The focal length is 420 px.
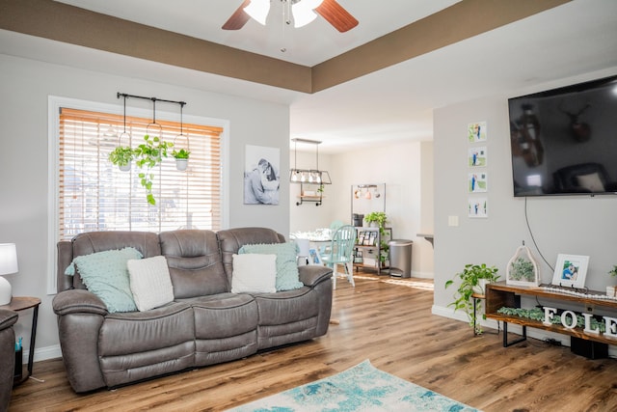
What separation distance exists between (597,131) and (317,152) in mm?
5880

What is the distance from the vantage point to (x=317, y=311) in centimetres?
373

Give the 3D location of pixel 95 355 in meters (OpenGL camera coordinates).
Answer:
(-1.36, -0.96, -2.67)

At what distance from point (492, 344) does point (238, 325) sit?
2.31 meters

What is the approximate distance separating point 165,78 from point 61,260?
183 centimetres

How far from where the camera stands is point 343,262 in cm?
654

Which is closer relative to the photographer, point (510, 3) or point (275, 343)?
point (510, 3)

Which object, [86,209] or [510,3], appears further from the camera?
[86,209]

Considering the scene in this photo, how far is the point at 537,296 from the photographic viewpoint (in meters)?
3.86

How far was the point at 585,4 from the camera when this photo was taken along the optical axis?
2.50 meters

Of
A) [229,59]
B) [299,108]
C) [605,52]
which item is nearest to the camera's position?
[605,52]

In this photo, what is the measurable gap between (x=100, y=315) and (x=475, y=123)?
3.96 metres

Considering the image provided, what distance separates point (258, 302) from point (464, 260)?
250cm

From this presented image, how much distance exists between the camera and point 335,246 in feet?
21.7

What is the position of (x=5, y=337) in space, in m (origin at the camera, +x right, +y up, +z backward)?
(-1.59, -0.69, -2.19)

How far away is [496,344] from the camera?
380cm

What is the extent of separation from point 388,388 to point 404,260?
4.83 m

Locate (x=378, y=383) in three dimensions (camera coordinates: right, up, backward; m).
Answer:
(0.48, -1.22, -2.88)

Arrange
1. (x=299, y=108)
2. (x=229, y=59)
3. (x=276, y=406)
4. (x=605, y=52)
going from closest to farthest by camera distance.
(x=276, y=406) < (x=605, y=52) < (x=229, y=59) < (x=299, y=108)

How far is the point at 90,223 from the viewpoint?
12.1ft

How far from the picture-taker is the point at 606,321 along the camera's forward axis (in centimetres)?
316

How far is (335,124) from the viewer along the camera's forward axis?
599 centimetres
